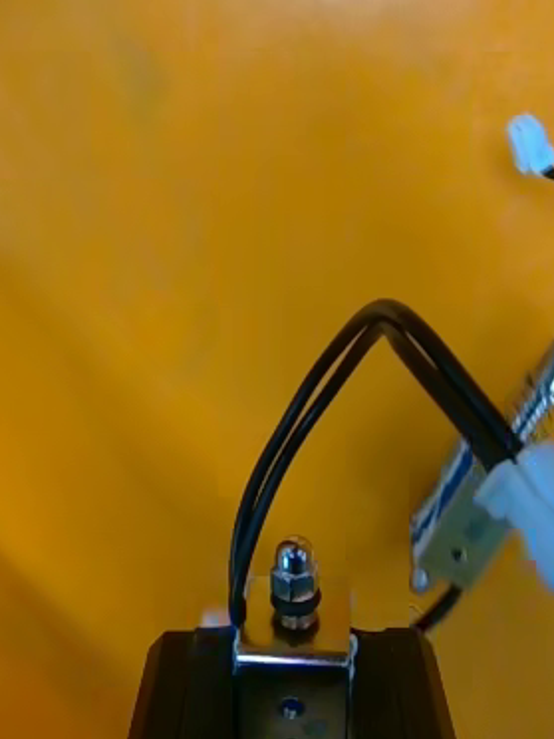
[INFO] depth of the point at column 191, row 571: 18.4 centimeters
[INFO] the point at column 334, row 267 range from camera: 15.2 centimeters
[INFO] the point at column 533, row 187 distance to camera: 14.3 centimeters
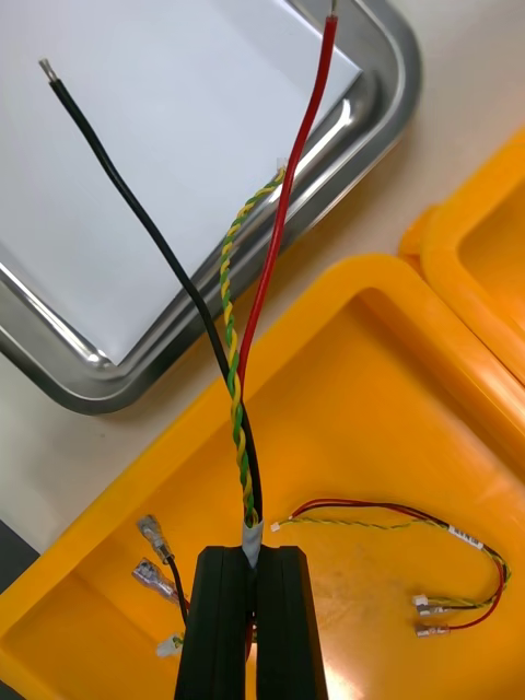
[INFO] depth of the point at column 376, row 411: 25.9 centimeters
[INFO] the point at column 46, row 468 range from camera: 28.9 centimeters
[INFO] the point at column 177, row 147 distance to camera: 23.7 centimeters
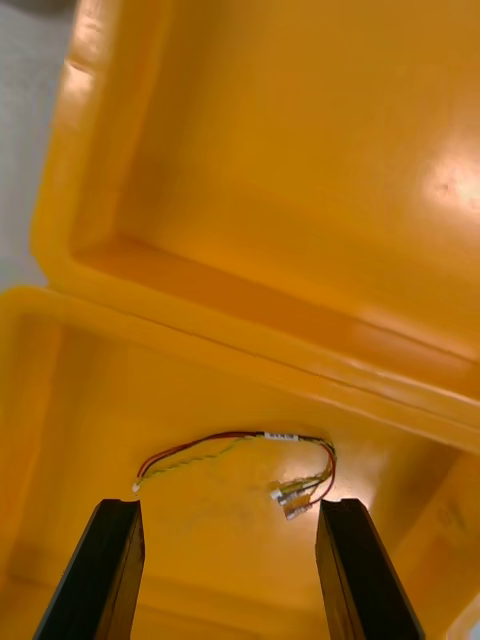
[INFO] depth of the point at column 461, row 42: 20.5 centimeters
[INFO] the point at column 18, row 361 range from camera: 20.1 centimeters
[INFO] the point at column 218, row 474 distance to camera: 29.6 centimeters
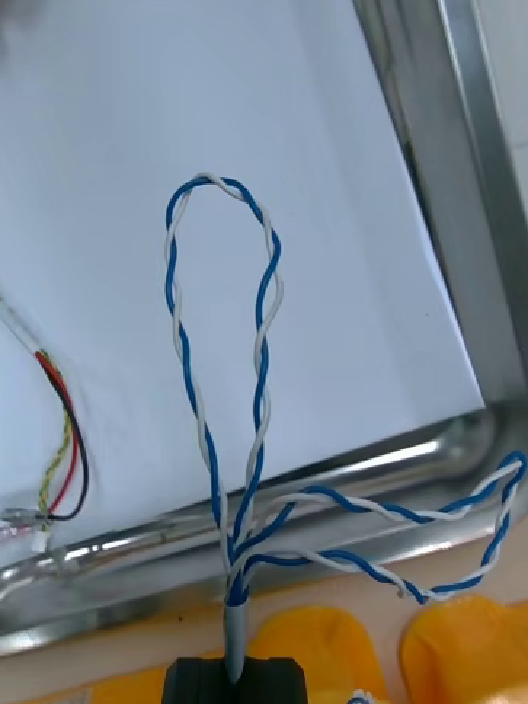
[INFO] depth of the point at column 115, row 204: 21.6 centimeters
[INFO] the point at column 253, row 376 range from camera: 22.1 centimeters
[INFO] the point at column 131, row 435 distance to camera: 22.3 centimeters
